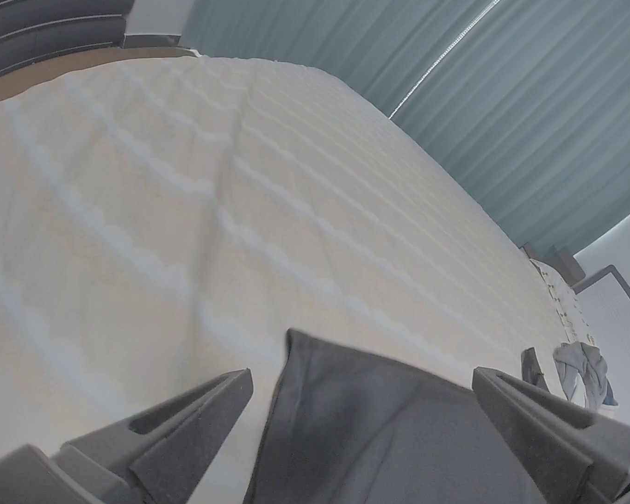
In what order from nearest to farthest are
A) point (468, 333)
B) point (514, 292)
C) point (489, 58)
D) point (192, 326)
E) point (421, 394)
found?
point (192, 326) → point (421, 394) → point (468, 333) → point (514, 292) → point (489, 58)

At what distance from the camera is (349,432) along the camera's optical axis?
0.429 feet

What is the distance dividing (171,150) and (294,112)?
0.909 ft

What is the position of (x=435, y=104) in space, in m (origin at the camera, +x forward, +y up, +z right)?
(1.140, 0.869, 0.664)

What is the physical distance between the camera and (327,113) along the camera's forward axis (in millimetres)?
521

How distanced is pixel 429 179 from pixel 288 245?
621 millimetres

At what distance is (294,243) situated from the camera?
0.23m

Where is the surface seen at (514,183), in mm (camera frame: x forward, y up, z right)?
(1168, 458, 1244)

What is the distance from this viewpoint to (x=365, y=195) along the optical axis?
0.36 metres

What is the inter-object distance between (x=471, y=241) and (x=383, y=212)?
0.35 m

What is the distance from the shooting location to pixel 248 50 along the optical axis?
1.40 meters

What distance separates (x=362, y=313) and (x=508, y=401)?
0.16 m

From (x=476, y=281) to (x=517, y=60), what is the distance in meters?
1.39

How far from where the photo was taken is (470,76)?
0.96m

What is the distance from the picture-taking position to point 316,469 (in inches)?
4.31

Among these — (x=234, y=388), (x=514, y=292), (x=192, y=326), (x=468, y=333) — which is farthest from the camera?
(x=514, y=292)

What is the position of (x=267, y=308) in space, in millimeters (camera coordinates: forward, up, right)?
(173, -40, -35)

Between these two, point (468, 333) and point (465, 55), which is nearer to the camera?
point (468, 333)

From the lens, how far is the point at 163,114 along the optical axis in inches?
9.21

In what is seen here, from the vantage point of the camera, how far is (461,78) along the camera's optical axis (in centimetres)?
99.2

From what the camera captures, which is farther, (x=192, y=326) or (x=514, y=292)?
(x=514, y=292)

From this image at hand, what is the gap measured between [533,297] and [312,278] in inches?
35.18
